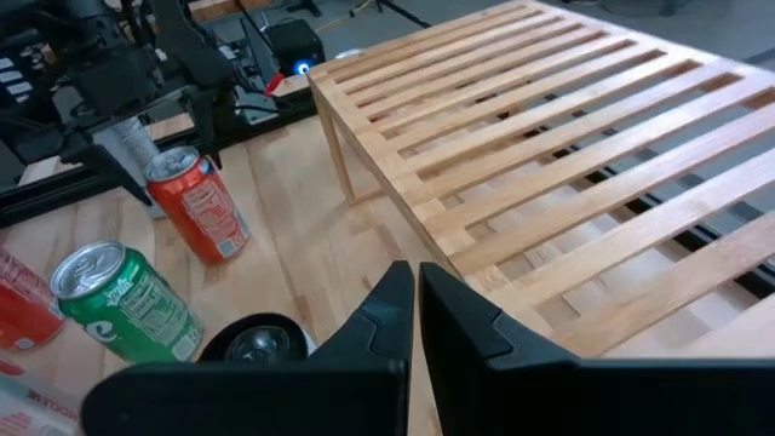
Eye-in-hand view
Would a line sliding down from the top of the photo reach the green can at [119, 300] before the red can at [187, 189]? No
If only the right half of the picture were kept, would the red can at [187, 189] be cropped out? Yes
